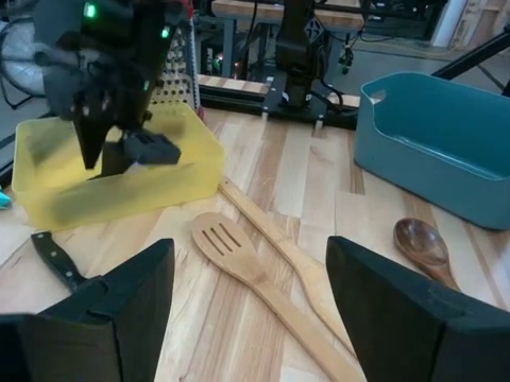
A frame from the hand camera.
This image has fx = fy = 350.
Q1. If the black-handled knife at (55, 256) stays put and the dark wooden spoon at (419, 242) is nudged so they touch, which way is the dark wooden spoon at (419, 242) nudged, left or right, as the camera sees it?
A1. left

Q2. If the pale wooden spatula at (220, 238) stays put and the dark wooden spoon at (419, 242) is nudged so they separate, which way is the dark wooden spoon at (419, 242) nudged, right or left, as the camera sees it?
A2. right

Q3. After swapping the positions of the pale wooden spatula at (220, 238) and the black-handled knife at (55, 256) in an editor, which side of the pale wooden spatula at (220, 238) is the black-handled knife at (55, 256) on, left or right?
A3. right

